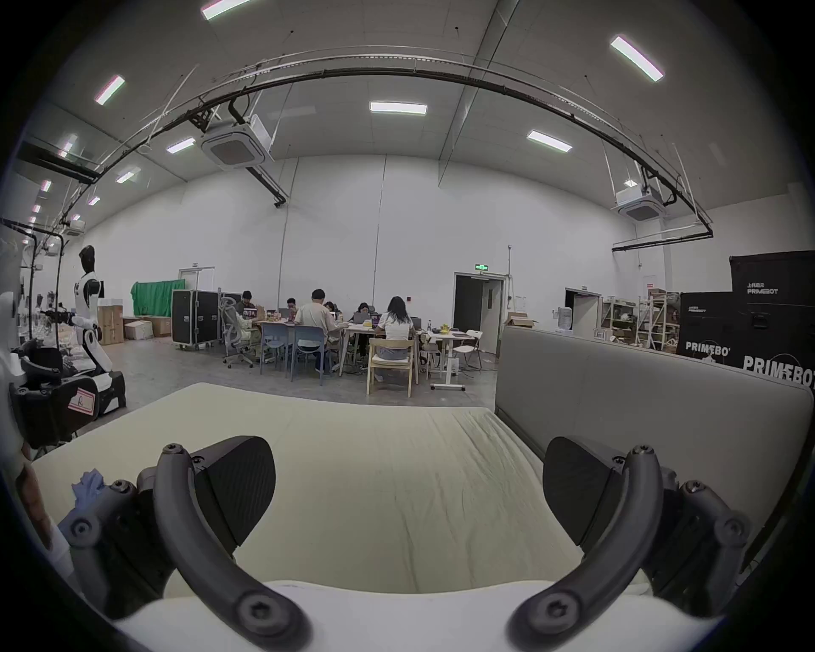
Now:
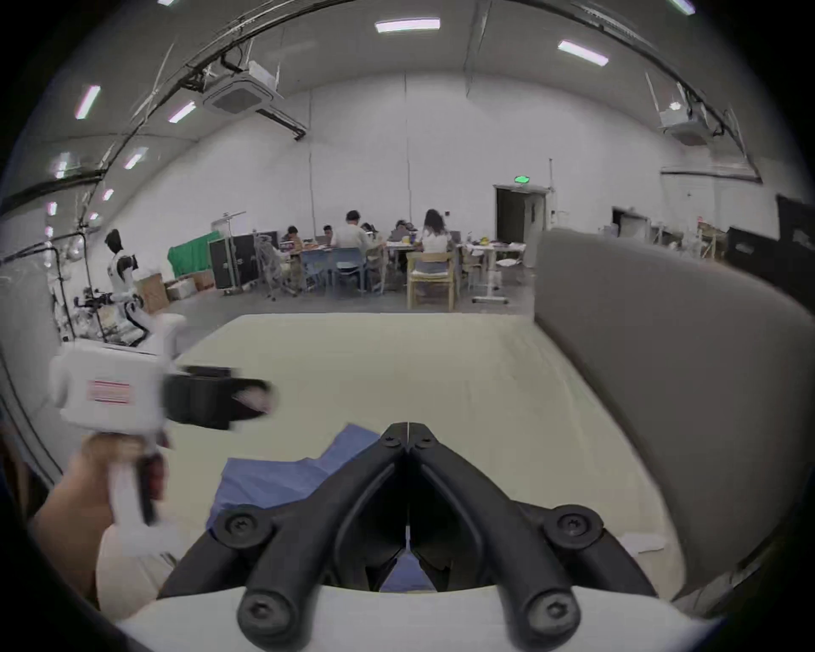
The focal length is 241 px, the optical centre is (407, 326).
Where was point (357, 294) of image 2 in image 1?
[315, 374]
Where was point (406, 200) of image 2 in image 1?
[370, 281]
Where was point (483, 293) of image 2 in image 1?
[441, 380]
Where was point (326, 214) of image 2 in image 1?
[292, 285]
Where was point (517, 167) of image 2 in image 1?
[477, 254]
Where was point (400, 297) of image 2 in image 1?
[357, 381]
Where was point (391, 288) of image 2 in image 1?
[349, 370]
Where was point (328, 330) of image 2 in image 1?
[292, 418]
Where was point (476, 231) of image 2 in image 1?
[436, 318]
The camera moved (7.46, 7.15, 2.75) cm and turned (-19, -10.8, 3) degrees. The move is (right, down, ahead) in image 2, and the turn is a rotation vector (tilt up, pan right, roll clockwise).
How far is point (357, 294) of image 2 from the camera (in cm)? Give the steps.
Same point in image 1: (315, 374)
Lens distortion: small
Corrected for the turn = (315, 374) rotated by (19, 10.8, -3) degrees = (366, 296)
Parallax in x = 366 - 357 = 9 px, too small to triangulate
Estimated depth ≈ 382.4 cm
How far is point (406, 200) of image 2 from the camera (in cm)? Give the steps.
Same point in image 1: (370, 281)
Lens distortion: too large to triangulate
Estimated depth ≈ 535.3 cm
